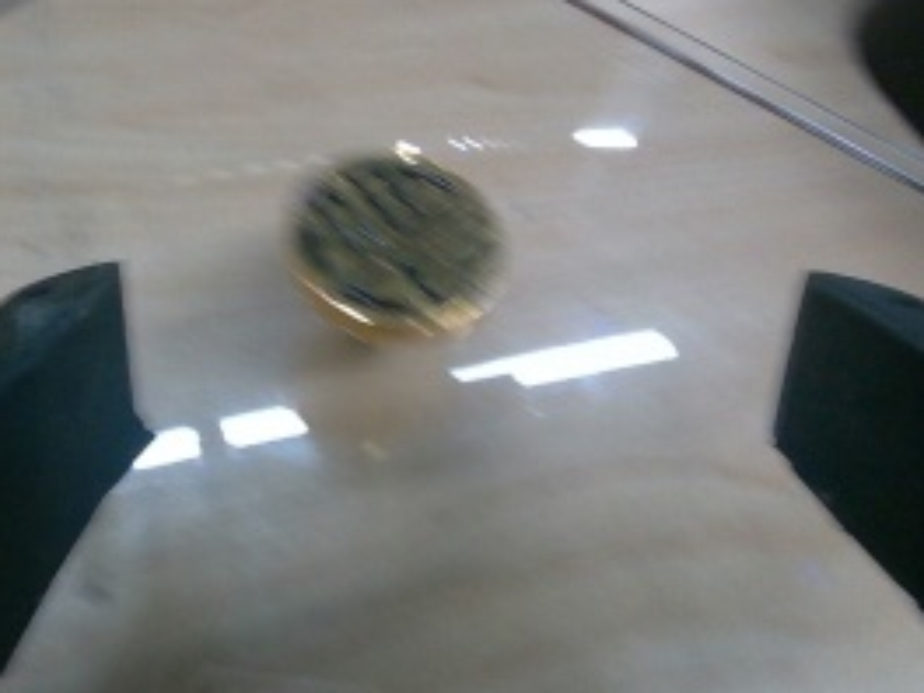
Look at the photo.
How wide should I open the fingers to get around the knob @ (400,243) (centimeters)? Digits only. 3
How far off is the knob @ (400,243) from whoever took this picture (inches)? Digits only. 5
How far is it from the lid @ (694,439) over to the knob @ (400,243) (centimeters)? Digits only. 7
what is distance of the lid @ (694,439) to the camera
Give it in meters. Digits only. 0.14
